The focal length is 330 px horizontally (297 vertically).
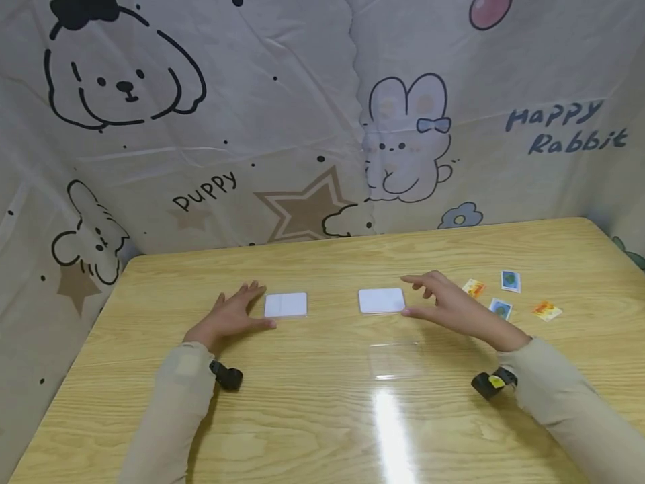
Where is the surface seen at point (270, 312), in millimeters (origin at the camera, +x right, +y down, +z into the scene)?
(-94, 141, 595)

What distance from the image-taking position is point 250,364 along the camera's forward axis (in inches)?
20.65

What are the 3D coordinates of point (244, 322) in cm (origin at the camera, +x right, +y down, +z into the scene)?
(-13.0, 14.8, 54.0)

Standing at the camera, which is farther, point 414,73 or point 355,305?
point 355,305

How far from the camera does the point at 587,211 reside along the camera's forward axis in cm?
68.6

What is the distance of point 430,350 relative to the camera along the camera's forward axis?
1.711 ft

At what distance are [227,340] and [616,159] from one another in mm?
766

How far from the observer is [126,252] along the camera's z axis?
0.746m

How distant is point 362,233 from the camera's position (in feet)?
2.387

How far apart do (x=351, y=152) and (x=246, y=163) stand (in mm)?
183

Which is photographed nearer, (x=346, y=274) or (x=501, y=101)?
(x=501, y=101)

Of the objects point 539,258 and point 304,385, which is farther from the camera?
point 539,258

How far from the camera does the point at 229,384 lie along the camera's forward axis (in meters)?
0.495

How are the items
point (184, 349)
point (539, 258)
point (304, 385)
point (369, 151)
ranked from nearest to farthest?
point (184, 349), point (304, 385), point (369, 151), point (539, 258)

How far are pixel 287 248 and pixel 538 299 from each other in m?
0.474

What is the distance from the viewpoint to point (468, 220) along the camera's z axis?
0.709 m

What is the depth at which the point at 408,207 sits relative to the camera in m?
0.674

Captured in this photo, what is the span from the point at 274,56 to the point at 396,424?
1.924 ft

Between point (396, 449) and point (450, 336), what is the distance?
201 mm

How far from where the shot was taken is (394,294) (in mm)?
594

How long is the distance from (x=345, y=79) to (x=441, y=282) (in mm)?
359

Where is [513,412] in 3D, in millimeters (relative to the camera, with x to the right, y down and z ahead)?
(250, 249, 446)

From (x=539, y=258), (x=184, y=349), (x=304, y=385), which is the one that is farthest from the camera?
(x=539, y=258)
